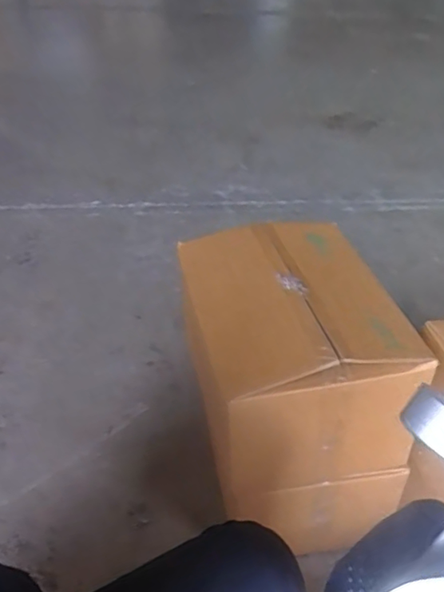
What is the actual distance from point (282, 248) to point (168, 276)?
26.89 inches

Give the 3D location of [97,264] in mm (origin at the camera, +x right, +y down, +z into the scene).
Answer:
(-344, -84, 1569)

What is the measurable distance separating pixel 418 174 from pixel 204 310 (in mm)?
1463

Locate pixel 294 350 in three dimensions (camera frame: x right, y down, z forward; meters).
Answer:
(0.087, 0.066, 0.665)

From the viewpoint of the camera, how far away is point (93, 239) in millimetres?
1633

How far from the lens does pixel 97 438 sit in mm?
1077

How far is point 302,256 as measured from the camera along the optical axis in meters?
0.831

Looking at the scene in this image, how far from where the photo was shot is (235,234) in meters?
0.875

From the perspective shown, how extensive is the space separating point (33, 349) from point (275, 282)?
742 millimetres

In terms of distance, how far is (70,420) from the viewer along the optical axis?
44.32 inches

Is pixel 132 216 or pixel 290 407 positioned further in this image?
pixel 132 216

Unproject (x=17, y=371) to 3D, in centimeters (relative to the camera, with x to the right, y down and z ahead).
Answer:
(-45.2, 16.9, 123.0)

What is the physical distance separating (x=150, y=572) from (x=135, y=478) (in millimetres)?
558

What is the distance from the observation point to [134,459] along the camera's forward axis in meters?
1.029

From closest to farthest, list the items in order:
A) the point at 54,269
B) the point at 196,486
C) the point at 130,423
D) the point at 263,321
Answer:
the point at 263,321 → the point at 196,486 → the point at 130,423 → the point at 54,269

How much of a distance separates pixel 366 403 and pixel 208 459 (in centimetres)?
41.5

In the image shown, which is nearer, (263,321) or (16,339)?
(263,321)

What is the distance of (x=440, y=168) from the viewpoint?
6.557ft

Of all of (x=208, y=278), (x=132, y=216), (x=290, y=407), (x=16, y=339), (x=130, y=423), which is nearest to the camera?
(x=290, y=407)

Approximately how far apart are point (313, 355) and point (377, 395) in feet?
0.308

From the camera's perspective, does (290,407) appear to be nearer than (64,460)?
Yes

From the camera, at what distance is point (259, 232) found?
0.859 m

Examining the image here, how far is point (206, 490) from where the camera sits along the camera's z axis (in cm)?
94.4
